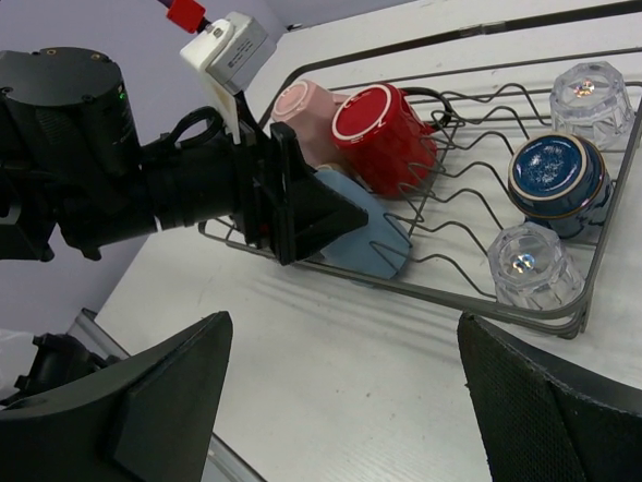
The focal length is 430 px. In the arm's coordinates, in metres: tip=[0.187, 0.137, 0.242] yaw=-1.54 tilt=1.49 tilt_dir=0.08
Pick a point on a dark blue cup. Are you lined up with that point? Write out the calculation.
Dark blue cup: pixel (556, 171)
Going straight down, the gripper lands at: (521, 425)
Error right in the image ≈ 0.078 m
Error up in the image ≈ 0.130 m
Image right, in the arm's axes = (cos(yaw), sin(yaw)) = (cos(-1.54), sin(-1.54)) = (0.031, -1.000)
Image up, in the arm's axes = (-sin(yaw), cos(yaw)) = (1.000, 0.031)
Move = error right × image right + error up × image up = 0.078 × (0.031, -1.000) + 0.130 × (1.000, 0.031) = (0.132, -0.074) m
Goal = tip + move = (0.187, 0.137) + (0.132, -0.074) = (0.319, 0.063) m
Length of the move = √(0.132² + (-0.074)²) = 0.151 m
Lined up (within 0.02 m)? 0.151 ≥ 0.02, so no
